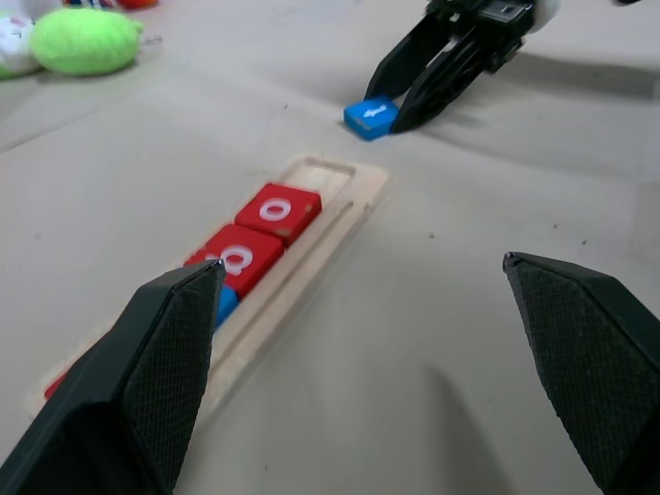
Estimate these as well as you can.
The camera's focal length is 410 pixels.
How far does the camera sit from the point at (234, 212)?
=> 19.8 cm.
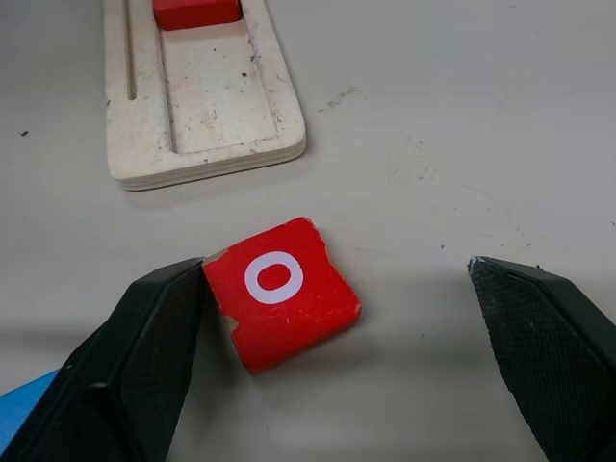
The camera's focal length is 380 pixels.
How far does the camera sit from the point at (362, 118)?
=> 12.3 cm.
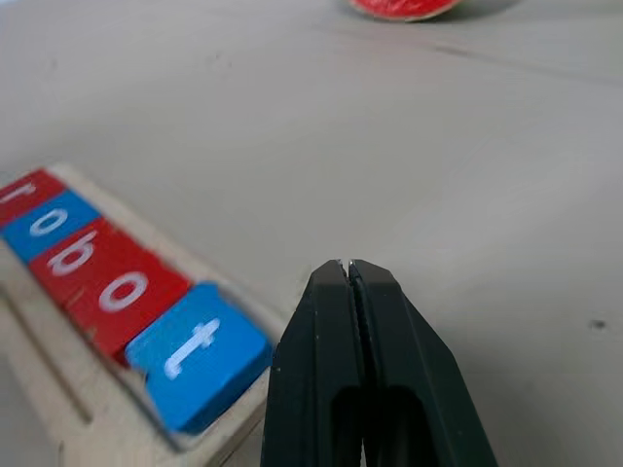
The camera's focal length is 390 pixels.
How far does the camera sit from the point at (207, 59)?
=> 26.2 cm.
